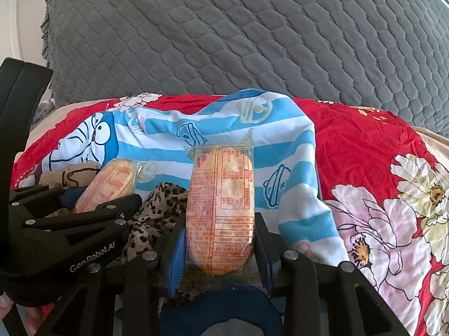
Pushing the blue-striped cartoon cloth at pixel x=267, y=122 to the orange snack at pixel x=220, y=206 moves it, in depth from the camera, closer
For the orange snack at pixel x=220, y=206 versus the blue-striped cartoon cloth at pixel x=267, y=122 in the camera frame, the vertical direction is down.
